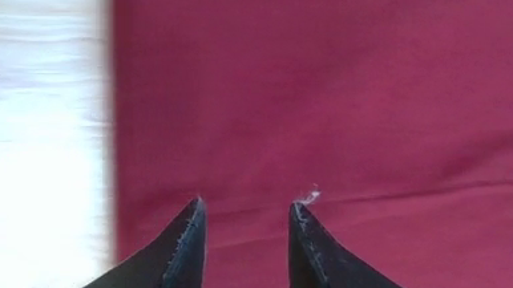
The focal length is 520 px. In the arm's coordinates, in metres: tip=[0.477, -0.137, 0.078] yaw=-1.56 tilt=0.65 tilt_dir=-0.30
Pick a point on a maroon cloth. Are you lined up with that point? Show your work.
Maroon cloth: at (424, 49)
Where the gripper would land if it went straight down: (212, 160)
Error right in the picture ≈ 0.088 m
Error up in the picture ≈ 0.043 m
Picture right, in the arm's axes = (cos(yaw), sin(yaw)) = (cos(-1.56), sin(-1.56)) = (0.011, -1.000)
Picture up, in the arm's axes = (-sin(yaw), cos(yaw)) = (1.000, 0.011)
Move = error right × picture right + error up × picture up = 0.088 × (0.011, -1.000) + 0.043 × (1.000, 0.011) = (0.044, -0.088) m
New position = tip + move = (0.477, -0.137) + (0.044, -0.088) = (0.521, -0.225) m
Length of the move = √(0.044² + (-0.088)²) = 0.098 m
Lined up (within 0.02 m)? 0.098 ≥ 0.02, so no
